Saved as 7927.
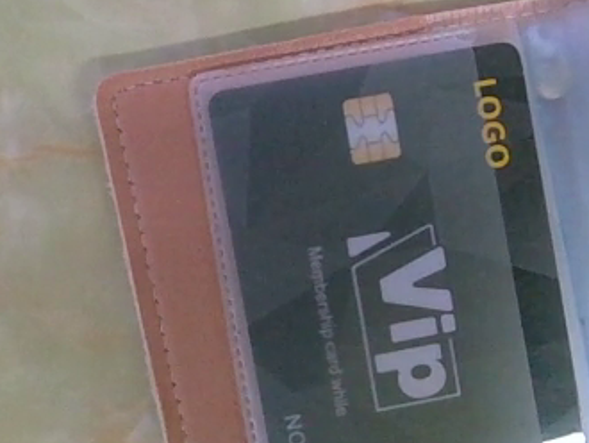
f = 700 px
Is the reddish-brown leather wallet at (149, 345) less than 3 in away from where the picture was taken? no
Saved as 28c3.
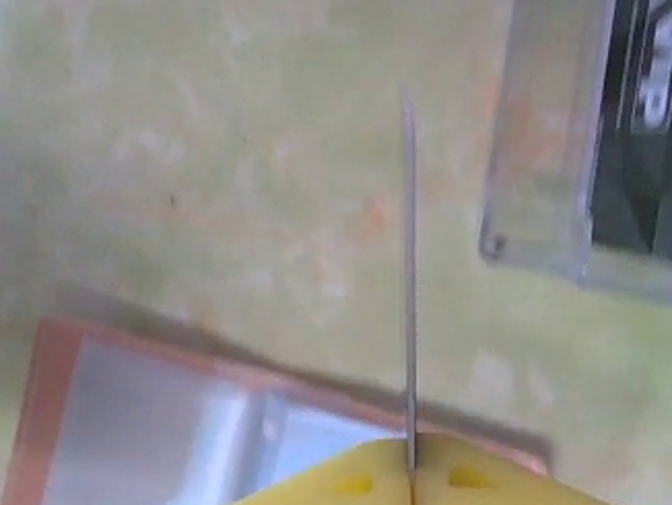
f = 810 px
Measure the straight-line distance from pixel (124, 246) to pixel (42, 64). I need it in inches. approx. 2.7 in
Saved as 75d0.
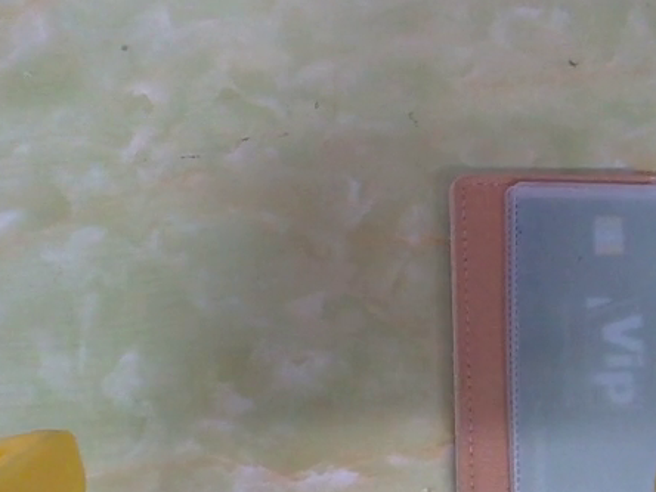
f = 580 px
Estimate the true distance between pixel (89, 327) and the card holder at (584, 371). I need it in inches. approx. 5.6 in
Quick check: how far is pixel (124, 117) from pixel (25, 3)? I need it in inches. approx. 1.9 in
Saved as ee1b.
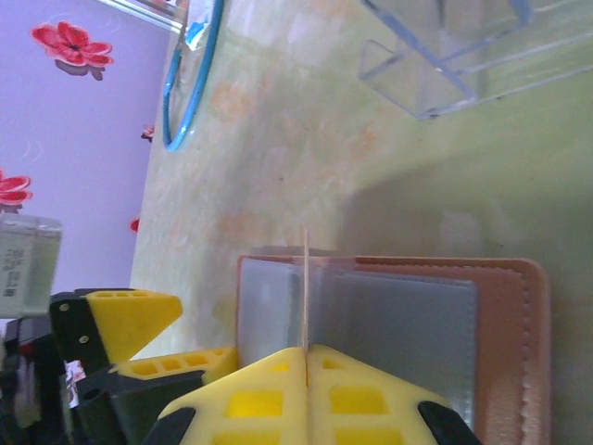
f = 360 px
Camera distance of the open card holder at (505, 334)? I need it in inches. approx. 3.2 in
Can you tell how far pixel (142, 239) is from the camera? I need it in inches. approx. 21.3 in
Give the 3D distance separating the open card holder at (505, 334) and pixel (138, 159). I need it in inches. approx. 27.3 in
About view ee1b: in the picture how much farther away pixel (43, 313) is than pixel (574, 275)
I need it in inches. approx. 3.2 in
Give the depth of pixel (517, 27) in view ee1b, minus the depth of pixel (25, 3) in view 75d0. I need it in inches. -3.5 in
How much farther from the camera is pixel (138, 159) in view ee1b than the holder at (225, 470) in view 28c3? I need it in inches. 16.3 in
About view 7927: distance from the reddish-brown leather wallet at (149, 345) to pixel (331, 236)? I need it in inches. approx. 1.5 in
